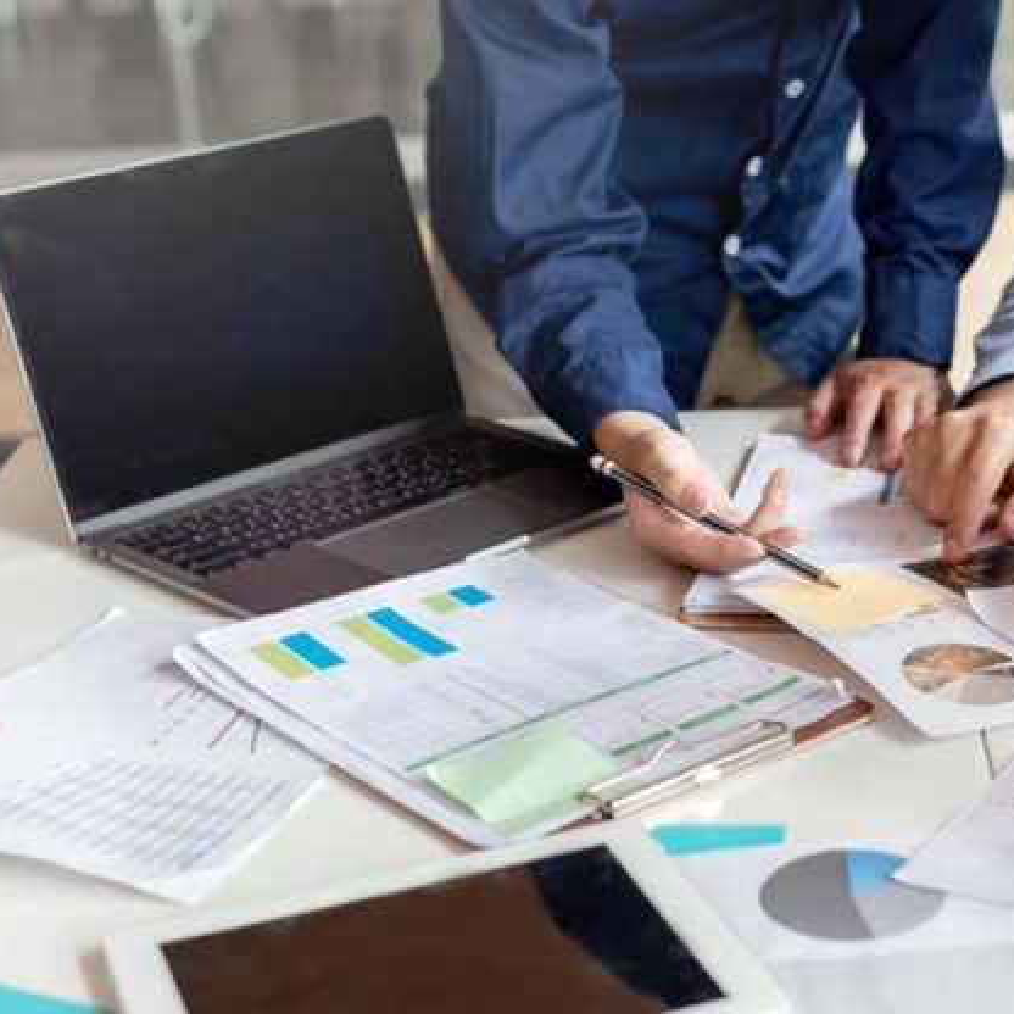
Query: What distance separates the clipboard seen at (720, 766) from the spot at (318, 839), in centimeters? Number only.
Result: 18.1
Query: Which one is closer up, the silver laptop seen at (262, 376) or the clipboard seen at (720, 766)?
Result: clipboard
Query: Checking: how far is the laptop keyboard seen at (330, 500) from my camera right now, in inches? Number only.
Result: 71.4
